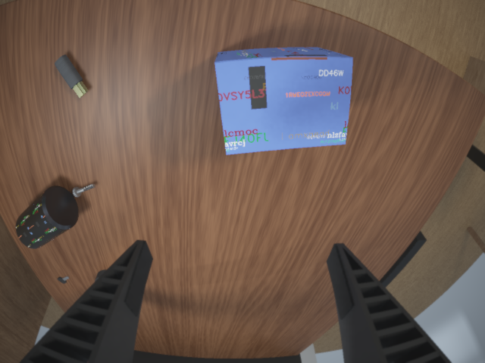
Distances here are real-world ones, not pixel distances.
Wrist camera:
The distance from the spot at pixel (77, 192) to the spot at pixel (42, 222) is 7.0 cm.
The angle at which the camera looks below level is 55 deg.
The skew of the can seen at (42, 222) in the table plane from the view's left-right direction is 27 deg.
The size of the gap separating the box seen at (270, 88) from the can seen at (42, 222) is 25.2 cm.
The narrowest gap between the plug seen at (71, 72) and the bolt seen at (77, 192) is 12.1 cm.
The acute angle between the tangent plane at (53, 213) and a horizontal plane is 89 deg.
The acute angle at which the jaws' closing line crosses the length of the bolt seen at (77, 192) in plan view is 17 deg.
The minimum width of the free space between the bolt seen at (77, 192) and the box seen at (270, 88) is 20.0 cm.
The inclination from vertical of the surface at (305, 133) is 90 deg.
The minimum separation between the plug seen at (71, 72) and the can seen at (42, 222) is 14.1 cm.
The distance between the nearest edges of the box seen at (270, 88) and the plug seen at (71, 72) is 15.0 cm.
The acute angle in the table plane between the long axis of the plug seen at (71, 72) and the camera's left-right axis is 63 deg.
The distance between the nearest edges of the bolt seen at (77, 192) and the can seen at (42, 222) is 1.3 cm.
